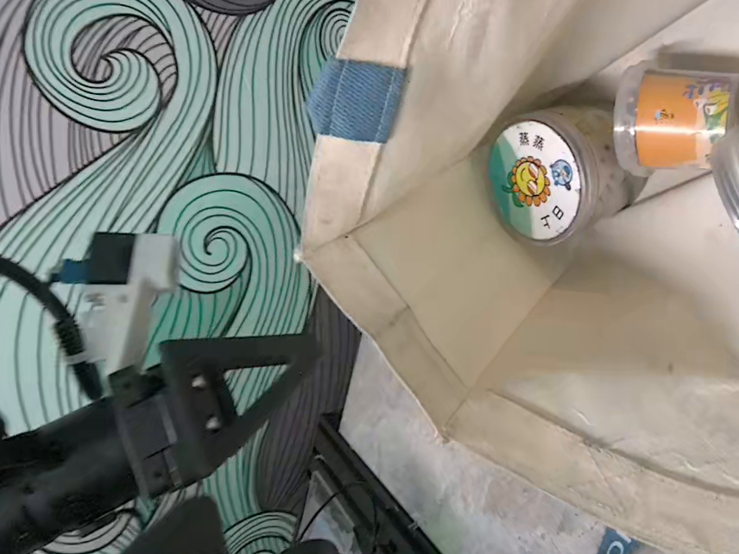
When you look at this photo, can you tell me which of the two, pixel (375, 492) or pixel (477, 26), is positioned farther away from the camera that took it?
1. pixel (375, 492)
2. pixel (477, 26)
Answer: 1. pixel (375, 492)
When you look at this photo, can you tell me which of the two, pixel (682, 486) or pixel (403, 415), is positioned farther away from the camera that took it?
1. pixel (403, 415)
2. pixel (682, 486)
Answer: 1. pixel (403, 415)
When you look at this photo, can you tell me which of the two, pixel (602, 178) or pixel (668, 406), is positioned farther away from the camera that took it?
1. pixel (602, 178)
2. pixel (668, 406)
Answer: 1. pixel (602, 178)
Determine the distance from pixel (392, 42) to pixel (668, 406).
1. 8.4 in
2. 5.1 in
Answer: 1. 8.4 in
